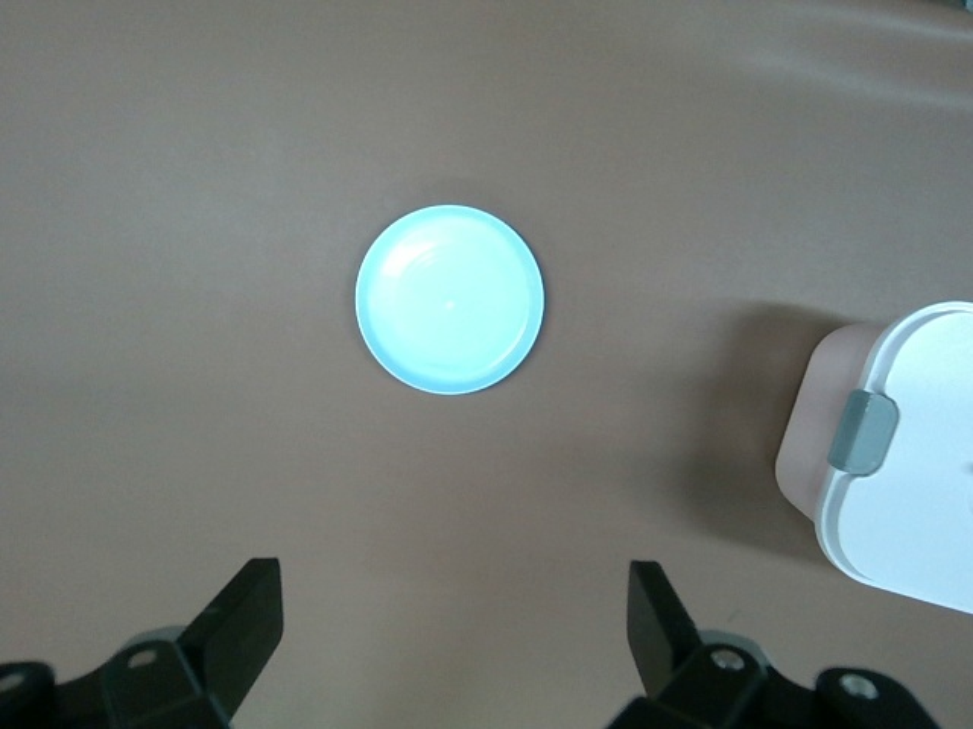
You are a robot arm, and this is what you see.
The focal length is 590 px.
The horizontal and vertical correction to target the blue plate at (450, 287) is 3.1 centimetres to the left and 10.8 centimetres up.
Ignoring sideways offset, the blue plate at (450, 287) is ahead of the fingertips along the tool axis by 43.4 centimetres.
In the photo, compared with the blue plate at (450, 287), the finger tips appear lower.
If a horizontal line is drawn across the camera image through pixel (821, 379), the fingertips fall below it.
